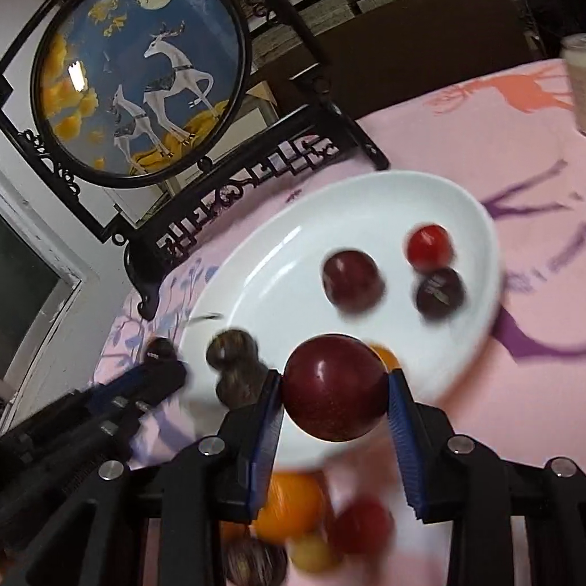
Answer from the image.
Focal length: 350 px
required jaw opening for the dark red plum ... 1.4 in
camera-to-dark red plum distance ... 4.2 in
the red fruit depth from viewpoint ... 5.1 in
